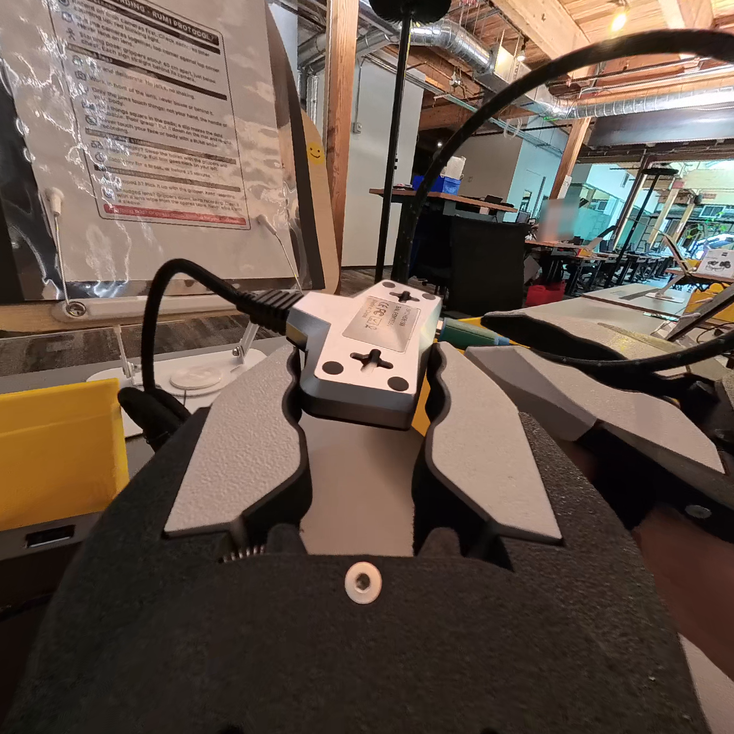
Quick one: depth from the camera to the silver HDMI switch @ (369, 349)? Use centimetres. 11.2
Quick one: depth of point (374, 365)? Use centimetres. 10.6
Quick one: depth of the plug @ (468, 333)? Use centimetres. 15.1
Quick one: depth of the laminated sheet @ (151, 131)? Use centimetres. 27.2
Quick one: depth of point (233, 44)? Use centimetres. 30.2
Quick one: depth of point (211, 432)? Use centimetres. 8.1
